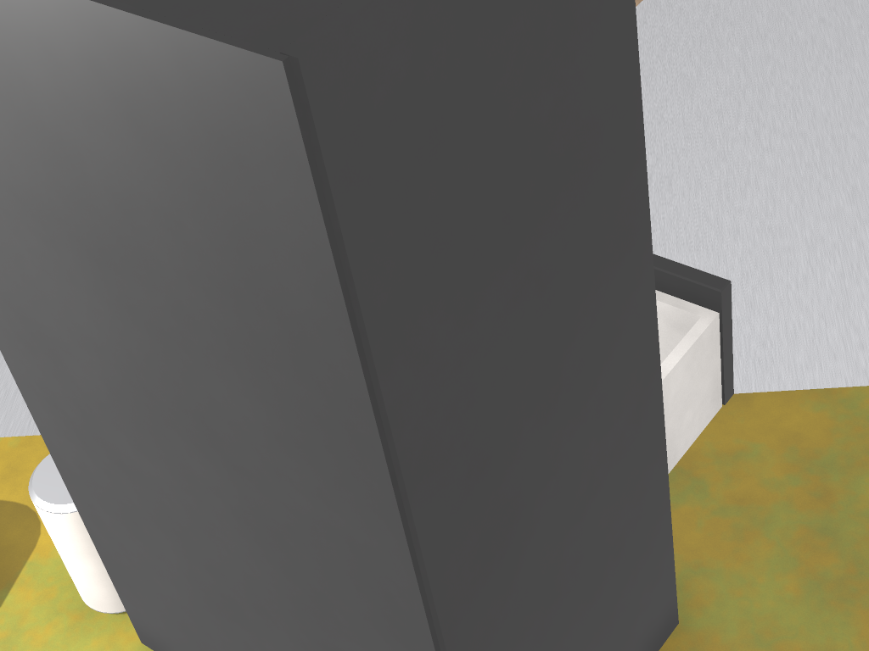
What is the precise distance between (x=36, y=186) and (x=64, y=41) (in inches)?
4.66

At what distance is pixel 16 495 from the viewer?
3.934 feet

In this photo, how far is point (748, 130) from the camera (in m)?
2.642

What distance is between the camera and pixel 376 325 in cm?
61.1

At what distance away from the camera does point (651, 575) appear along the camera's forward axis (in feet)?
3.103

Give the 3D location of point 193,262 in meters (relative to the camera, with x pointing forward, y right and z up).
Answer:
(0.655, -0.105, 0.028)

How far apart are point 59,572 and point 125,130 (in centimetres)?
59.9

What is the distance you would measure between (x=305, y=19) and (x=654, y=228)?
78.46 inches

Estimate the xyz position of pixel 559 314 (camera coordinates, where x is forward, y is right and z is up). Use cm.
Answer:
(73.3, 6.1, 0.6)

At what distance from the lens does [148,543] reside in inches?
36.52

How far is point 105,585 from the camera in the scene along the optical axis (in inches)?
42.04

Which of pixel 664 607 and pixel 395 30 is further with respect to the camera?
pixel 664 607

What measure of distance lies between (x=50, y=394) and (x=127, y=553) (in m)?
0.145

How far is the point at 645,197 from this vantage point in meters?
0.765

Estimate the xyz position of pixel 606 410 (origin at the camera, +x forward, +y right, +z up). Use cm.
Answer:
(81.2, 9.3, -4.6)

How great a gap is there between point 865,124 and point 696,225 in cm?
38.9

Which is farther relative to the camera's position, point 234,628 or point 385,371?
point 234,628

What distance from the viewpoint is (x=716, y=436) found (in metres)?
1.132

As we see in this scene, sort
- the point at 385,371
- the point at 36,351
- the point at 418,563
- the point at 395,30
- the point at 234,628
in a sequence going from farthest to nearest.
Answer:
1. the point at 234,628
2. the point at 36,351
3. the point at 418,563
4. the point at 385,371
5. the point at 395,30

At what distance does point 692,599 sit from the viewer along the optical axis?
102.8cm

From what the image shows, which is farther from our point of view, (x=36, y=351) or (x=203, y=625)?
(x=203, y=625)

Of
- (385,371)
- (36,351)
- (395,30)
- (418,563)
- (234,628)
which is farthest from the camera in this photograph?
(234,628)

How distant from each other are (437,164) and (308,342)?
0.095 metres
